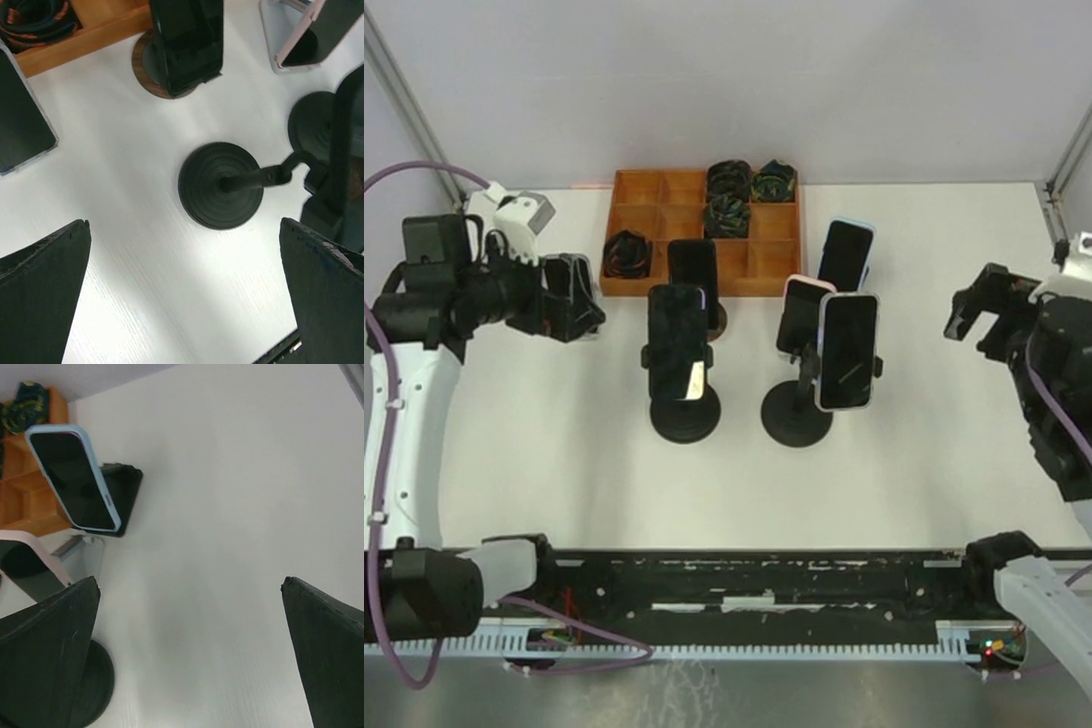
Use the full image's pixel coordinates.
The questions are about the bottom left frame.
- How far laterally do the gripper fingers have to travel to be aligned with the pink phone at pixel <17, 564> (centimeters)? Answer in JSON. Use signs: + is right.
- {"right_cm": -19}
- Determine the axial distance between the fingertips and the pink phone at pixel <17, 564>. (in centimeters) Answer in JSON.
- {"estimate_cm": 13}
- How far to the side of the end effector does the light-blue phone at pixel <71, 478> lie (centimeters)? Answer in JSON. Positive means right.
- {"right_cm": -15}
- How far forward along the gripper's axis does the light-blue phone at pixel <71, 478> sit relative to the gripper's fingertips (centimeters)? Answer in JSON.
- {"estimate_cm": 24}
